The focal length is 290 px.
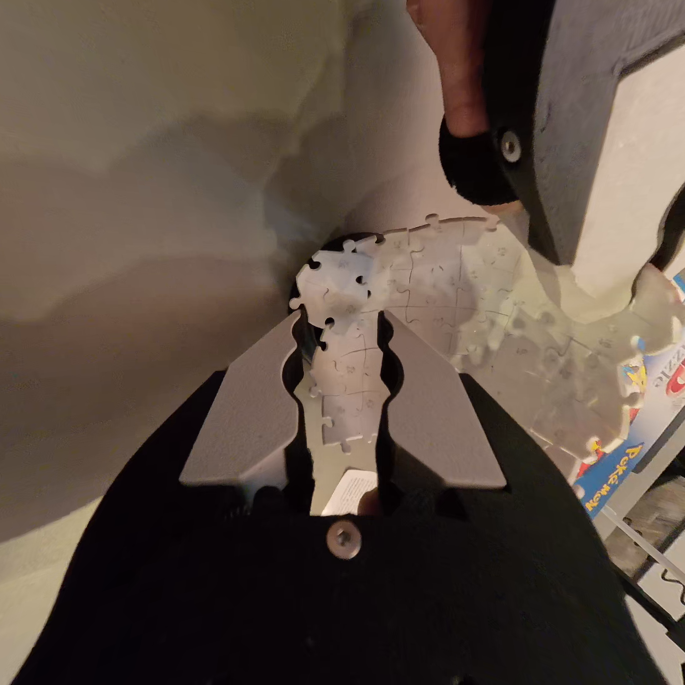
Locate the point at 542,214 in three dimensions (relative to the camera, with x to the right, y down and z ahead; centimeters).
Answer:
(4.5, -2.9, 6.4)

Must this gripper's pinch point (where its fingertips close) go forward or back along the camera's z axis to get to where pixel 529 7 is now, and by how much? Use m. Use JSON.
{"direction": "back", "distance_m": 0.111}

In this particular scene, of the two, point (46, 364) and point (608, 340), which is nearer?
point (608, 340)

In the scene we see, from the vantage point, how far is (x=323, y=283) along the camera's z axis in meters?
0.145

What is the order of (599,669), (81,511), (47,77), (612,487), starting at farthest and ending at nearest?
(612,487) → (81,511) → (47,77) → (599,669)

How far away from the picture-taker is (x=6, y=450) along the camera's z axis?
139 millimetres

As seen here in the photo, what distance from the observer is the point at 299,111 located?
0.131 meters

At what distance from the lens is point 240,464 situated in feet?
0.215

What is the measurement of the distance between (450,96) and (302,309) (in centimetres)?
9.7

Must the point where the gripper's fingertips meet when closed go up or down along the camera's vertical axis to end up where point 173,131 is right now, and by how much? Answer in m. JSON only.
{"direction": "up", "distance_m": 0.072}

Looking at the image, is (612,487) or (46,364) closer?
(46,364)

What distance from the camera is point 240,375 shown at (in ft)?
0.301

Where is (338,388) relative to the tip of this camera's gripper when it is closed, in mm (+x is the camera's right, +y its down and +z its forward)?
(-3, 40, 5)

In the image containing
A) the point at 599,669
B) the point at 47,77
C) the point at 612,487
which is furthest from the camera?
the point at 612,487

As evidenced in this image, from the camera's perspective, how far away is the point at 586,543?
5.3 cm

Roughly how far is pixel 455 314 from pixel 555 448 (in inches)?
2.91

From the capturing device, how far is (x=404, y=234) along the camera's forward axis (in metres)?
0.133

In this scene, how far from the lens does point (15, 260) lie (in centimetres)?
11.7

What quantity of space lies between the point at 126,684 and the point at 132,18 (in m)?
0.181

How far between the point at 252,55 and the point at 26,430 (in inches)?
7.83

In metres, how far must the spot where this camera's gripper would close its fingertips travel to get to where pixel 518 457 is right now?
0.103

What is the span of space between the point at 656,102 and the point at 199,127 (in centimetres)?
14.4

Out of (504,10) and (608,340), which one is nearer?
(504,10)

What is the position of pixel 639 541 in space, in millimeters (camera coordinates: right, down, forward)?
(275, 184, 266)

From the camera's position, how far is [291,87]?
0.127 m

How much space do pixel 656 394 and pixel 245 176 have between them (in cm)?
32.6

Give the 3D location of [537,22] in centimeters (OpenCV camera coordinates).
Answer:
(2.8, -4.6, 4.2)
